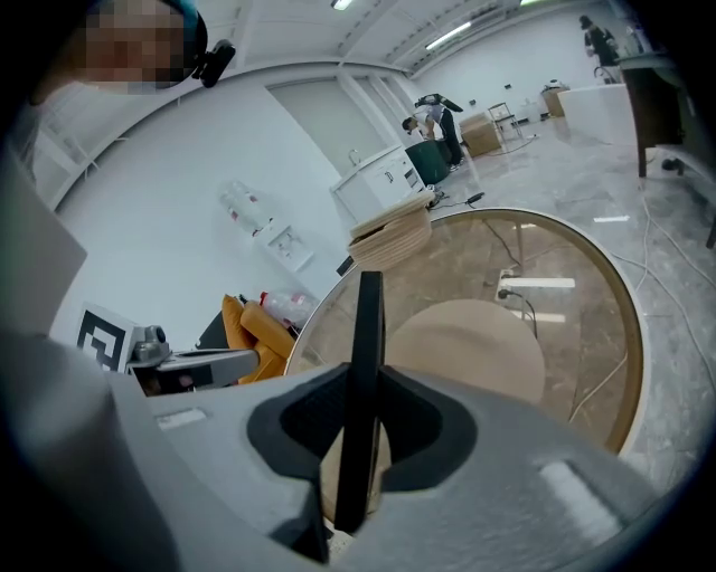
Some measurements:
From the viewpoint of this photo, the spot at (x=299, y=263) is 4.3 ft away.
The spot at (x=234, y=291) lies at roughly 4.1 ft from the camera.
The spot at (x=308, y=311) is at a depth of 4.2 ft.
